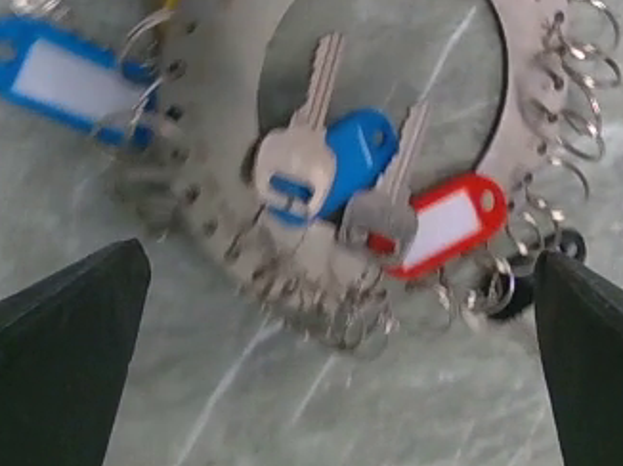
Operator: After exchanging the two side halves of this picture, would the right half contain the blue-tagged key near (x=39, y=65)?
[A] no
[B] yes
Robot: B
Operator: Rotate this picture by 180°. Which side is the blue-tagged key near (x=39, y=65) on relative to the red key near (x=459, y=212), right or left?
[A] left
[B] right
Robot: B
